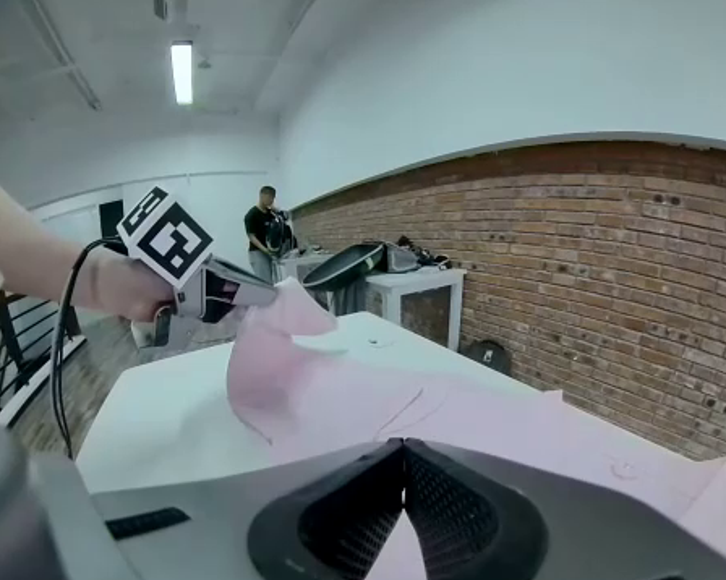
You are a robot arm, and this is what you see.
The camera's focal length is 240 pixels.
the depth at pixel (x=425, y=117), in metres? 1.336
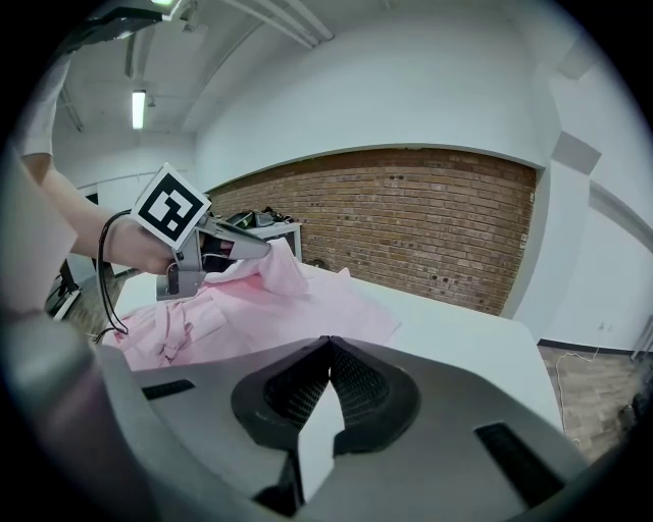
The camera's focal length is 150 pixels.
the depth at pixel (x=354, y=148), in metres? 1.055
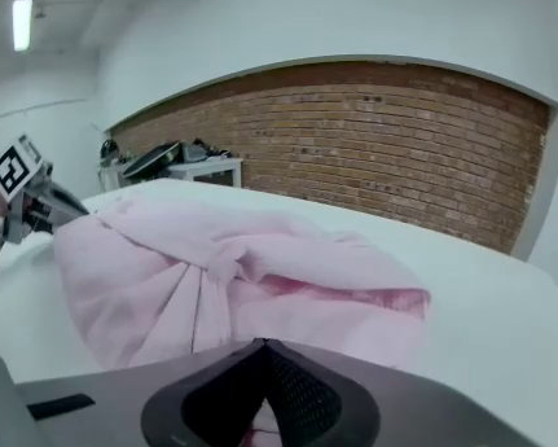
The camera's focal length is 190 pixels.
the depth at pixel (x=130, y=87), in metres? 1.991
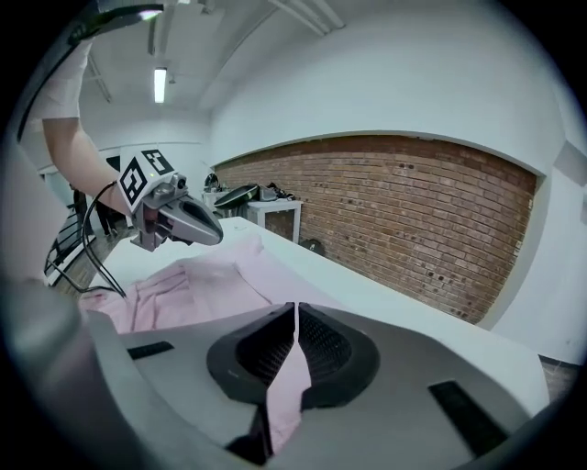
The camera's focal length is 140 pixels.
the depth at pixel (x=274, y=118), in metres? 1.395
